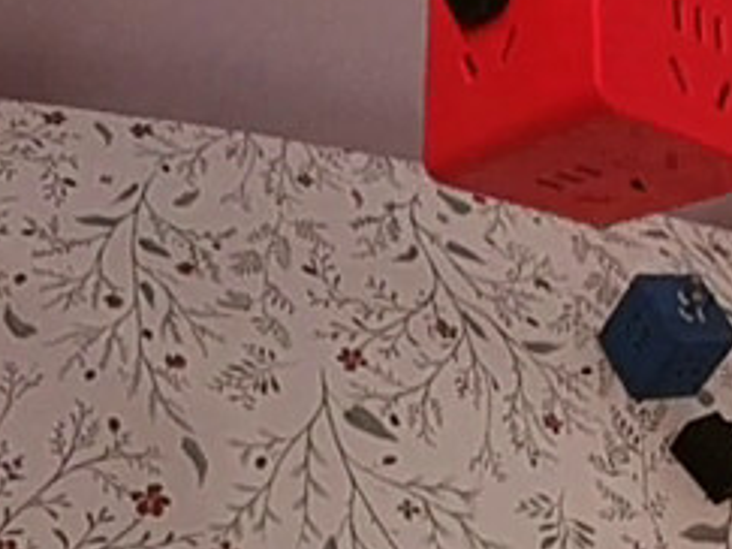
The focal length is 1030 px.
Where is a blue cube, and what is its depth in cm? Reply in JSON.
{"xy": [670, 330], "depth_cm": 61.7}
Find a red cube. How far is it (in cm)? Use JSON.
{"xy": [622, 95], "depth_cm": 18.2}
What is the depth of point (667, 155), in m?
0.198
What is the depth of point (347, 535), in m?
0.510
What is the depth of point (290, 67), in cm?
76.1
